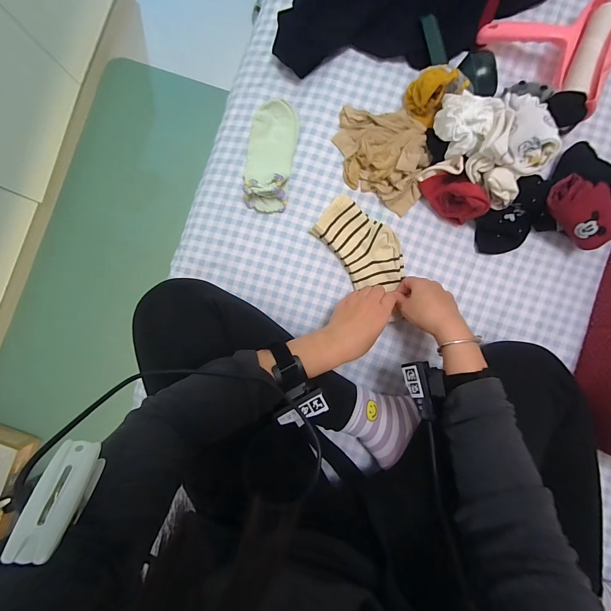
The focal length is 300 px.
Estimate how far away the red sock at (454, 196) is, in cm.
43.7
